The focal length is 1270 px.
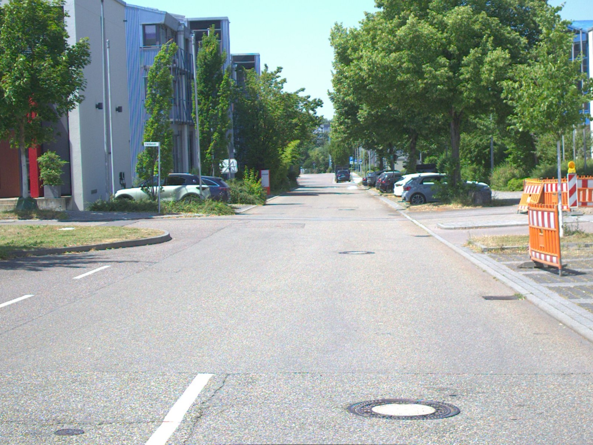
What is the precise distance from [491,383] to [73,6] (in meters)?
39.2

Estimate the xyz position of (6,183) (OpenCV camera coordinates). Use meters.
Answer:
(-11.91, -1.59, 52.26)

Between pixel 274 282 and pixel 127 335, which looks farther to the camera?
pixel 274 282

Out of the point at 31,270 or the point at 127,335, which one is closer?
the point at 127,335

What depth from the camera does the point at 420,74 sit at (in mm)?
50469

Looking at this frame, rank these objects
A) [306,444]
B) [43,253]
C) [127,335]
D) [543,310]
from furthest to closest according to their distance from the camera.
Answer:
[43,253] > [543,310] > [127,335] > [306,444]

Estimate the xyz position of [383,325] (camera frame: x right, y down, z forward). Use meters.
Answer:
(0.97, 1.13, 14.05)

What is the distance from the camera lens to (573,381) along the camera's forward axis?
10257 mm

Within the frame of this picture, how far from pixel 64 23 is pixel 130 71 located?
553 inches

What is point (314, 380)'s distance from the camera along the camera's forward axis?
10232mm

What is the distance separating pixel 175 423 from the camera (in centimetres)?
840

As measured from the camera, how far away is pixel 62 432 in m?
8.22

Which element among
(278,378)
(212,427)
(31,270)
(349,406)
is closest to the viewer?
(212,427)

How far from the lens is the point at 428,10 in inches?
2041

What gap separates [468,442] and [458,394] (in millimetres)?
1756

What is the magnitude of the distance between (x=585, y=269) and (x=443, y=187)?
33267mm

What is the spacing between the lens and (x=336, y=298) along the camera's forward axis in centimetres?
1728

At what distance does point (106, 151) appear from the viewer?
178 ft

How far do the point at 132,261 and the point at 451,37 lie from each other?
94.1 feet

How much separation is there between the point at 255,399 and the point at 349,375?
1.40 metres

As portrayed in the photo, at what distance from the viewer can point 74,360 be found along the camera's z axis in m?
11.4

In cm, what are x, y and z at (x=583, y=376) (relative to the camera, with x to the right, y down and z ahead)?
(236, 126, 1046)

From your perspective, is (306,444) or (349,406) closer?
(306,444)
